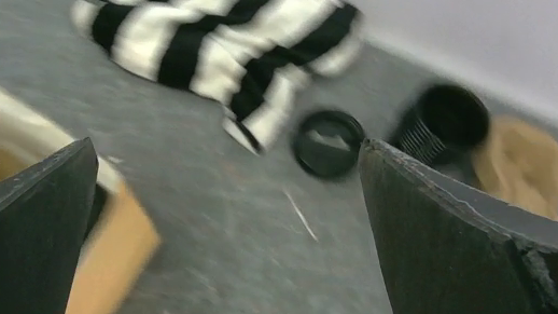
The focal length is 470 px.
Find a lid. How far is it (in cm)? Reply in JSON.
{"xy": [326, 142], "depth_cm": 58.9}
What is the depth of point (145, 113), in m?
0.597
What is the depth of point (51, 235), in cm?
11.2
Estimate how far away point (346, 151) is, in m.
0.585
